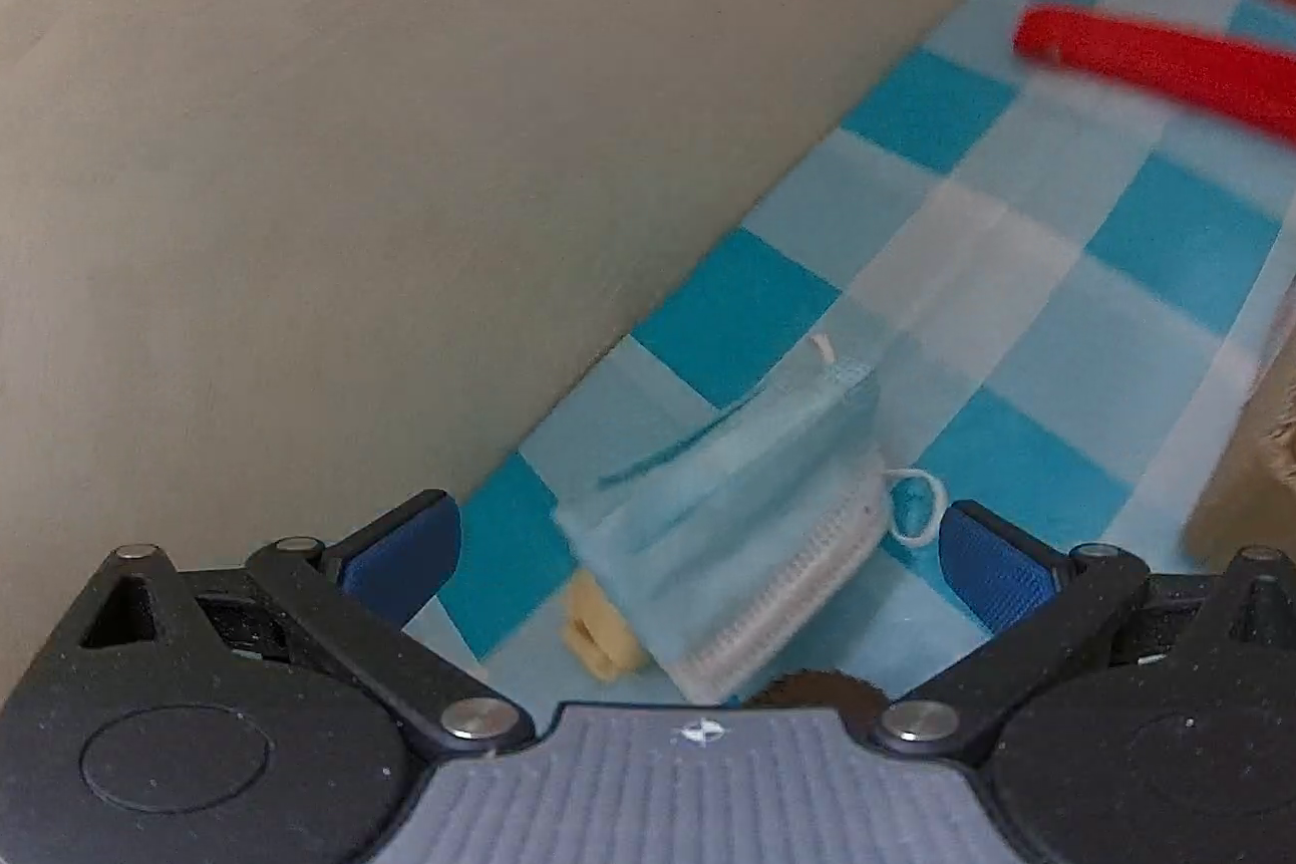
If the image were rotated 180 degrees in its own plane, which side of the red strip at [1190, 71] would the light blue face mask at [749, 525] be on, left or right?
right
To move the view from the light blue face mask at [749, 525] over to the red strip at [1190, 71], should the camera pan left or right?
right
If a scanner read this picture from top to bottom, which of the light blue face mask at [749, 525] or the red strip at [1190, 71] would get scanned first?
the red strip
